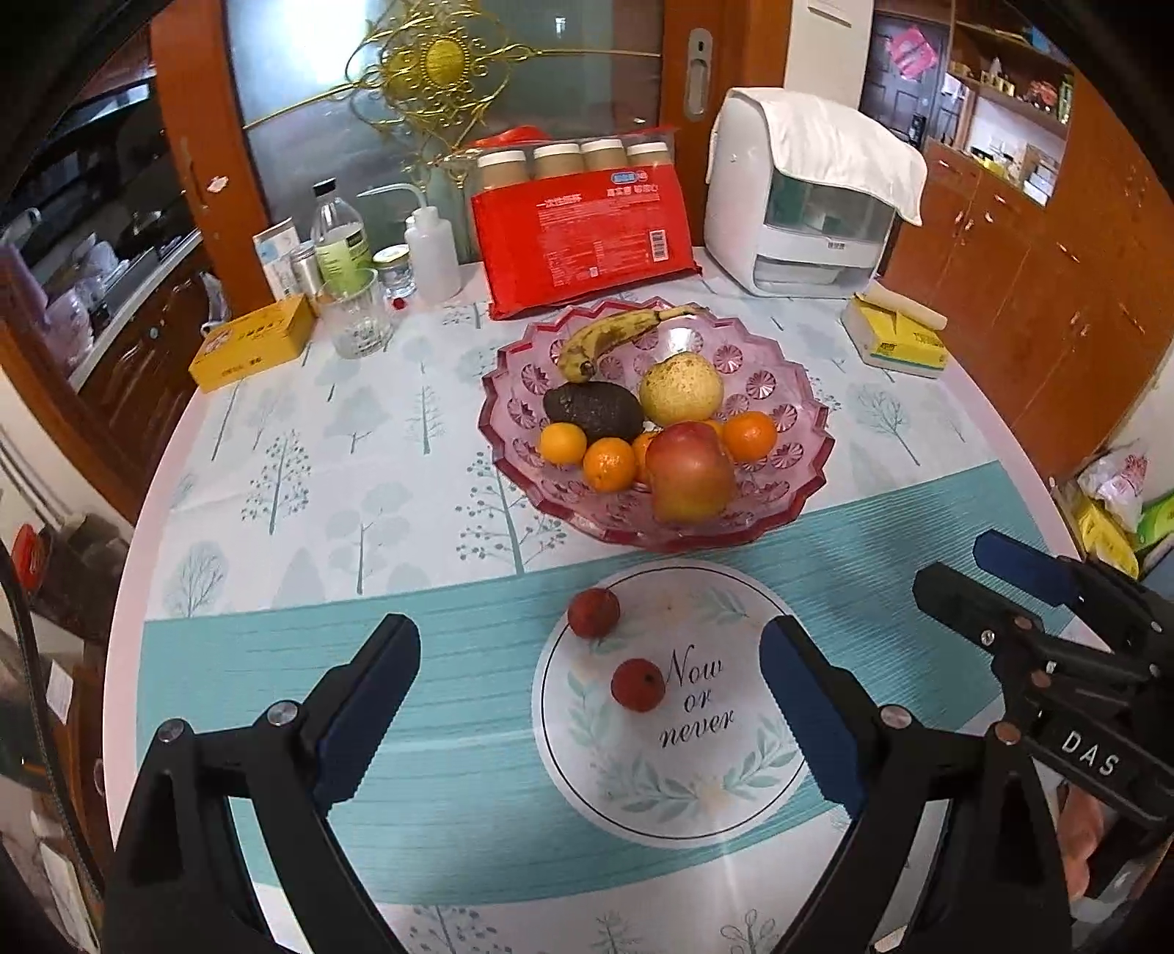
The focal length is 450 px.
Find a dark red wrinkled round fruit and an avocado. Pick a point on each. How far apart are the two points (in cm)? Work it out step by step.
Dark red wrinkled round fruit: pixel (637, 684), depth ~ 25.2 cm
Avocado: pixel (605, 409), depth ~ 34.0 cm
Difference across the image ~ 17.9 cm
Depth difference = 34.0 - 25.2 = 8.8 cm
Total distance = sqrt(difference across the image**2 + depth difference**2) = sqrt(17.9**2 + 8.8**2) = 19.9 cm
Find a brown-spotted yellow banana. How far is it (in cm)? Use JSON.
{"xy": [580, 356], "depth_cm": 32.6}
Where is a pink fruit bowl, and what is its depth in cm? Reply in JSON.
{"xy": [760, 379], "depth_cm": 37.9}
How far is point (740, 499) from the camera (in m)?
0.32
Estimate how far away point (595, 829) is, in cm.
22.2
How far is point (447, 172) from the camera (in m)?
0.51
